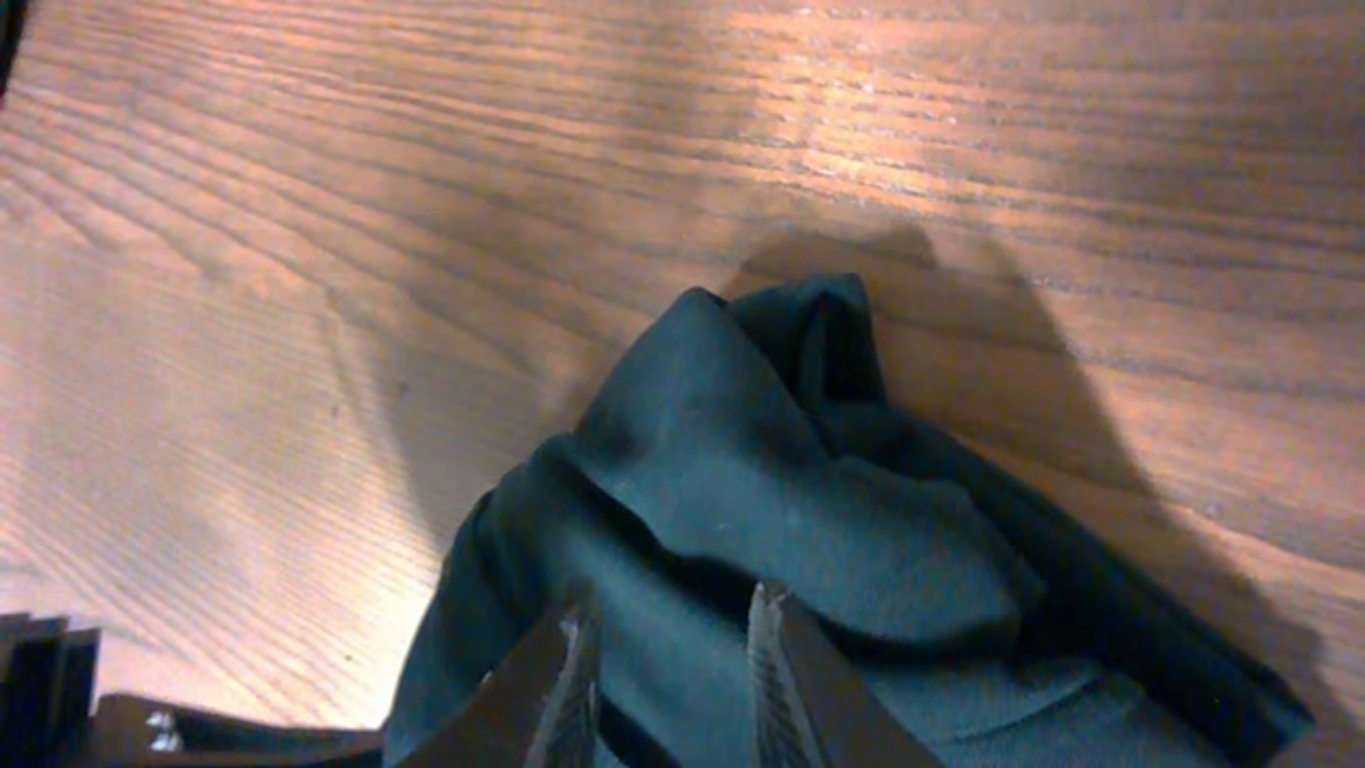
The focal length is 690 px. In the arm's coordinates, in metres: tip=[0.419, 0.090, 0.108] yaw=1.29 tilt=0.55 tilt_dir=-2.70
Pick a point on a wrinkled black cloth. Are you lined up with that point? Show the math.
Wrinkled black cloth: pixel (741, 470)
Spot straight below the gripper: (774, 542)
Gap right in the picture ≈ -0.007 m
Gap up in the picture ≈ 0.015 m
Picture right, in the arm's axes = (cos(yaw), sin(yaw)) = (cos(1.29), sin(1.29)) = (0.277, 0.961)
Picture up, in the arm's axes = (-sin(yaw), cos(yaw)) = (-0.961, 0.277)
Move = gap right × picture right + gap up × picture up = -0.007 × (0.277, 0.961) + 0.015 × (-0.961, 0.277) = (-0.016, -0.003) m
Target = tip + move = (0.419, 0.090) + (-0.016, -0.003) = (0.403, 0.087) m
Length of the move = √((-0.016)² + (-0.003)²) = 0.016 m
Lined up (within 0.02 m)? 0.016 < 0.02, so yes
